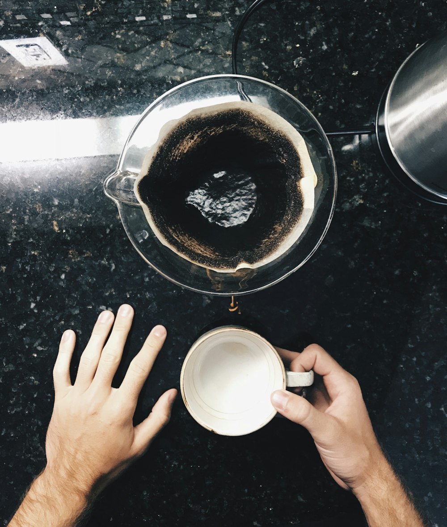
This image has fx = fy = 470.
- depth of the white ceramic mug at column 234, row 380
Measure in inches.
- about 17.0 inches
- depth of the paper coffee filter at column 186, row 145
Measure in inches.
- about 14.3 inches
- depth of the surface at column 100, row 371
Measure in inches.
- about 17.9 inches
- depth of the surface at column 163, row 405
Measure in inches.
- about 17.8 inches
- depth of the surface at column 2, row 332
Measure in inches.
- about 18.3 inches
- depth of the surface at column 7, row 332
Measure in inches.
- about 18.3 inches
